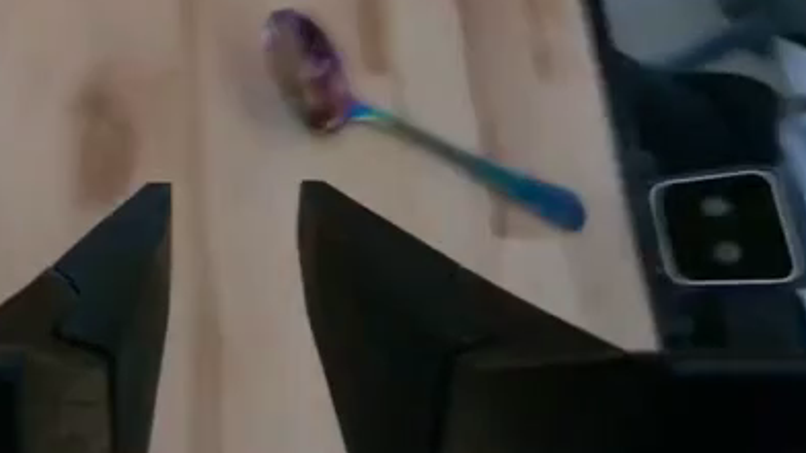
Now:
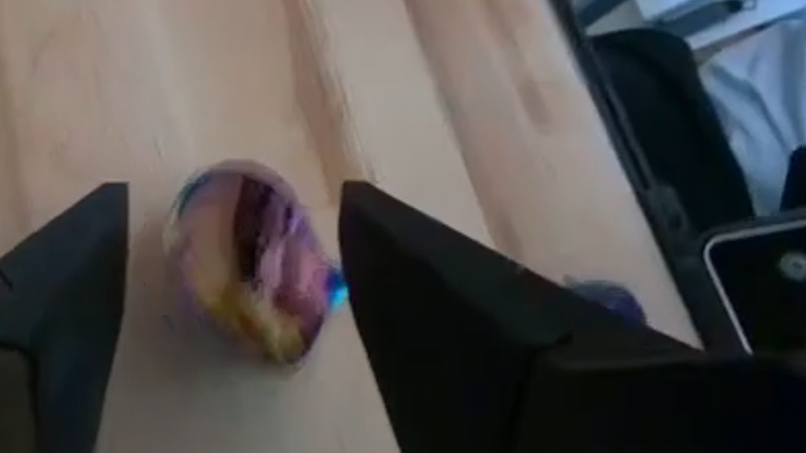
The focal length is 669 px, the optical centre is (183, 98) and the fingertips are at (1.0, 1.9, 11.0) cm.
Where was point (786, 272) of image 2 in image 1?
[706, 210]
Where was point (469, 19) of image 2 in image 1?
out of view
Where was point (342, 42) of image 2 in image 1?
out of view
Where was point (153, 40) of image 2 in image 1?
out of view
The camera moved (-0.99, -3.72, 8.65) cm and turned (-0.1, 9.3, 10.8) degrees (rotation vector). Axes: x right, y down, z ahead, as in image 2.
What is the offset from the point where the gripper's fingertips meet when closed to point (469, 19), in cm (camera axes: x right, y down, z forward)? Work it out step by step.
In image 1: out of view, so can't triangulate
Depth ≈ 19.6 cm
Right of the camera = (x - centre x) * depth / focal length = (469 - 183) * 19.6 / 669 = 8.4 cm
Down from the camera = (y - centre y) * depth / focal length = (19 - 98) * 19.6 / 669 = -2.3 cm
From the fingertips = (right, down, depth) - fingertips = (8.4, -2.3, 19.6) - (1.0, 1.9, 11.0) = (7.4, -4.2, 8.6) cm
Between the fingers? no
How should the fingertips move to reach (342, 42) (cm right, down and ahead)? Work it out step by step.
In image 1: out of view, so can't triangulate
Depth ≈ 15.8 cm
Right of the camera = (x - centre x) * depth / focal length = (342 - 183) * 15.8 / 669 = 3.8 cm
Down from the camera = (y - centre y) * depth / focal length = (42 - 98) * 15.8 / 669 = -1.3 cm
From the fingertips = (right, down, depth) - fingertips = (3.8, -1.3, 15.8) - (1.0, 1.9, 11.0) = (2.8, -3.2, 4.8) cm
Between the fingers? no
